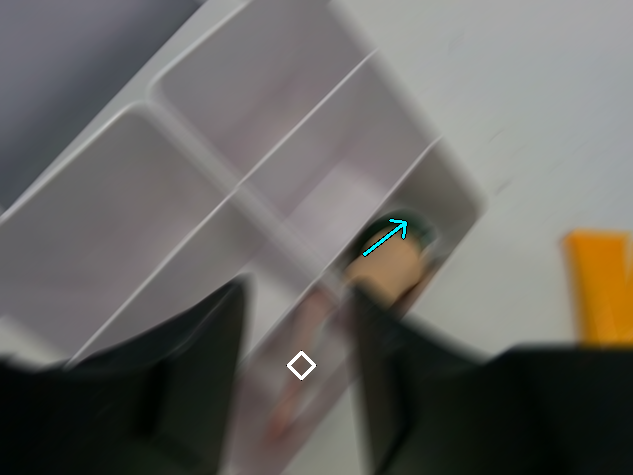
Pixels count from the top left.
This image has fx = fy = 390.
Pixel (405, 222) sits 244 millimeters from the camera.
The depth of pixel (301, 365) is 218 millimeters.
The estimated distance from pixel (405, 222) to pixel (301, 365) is 108 millimeters.
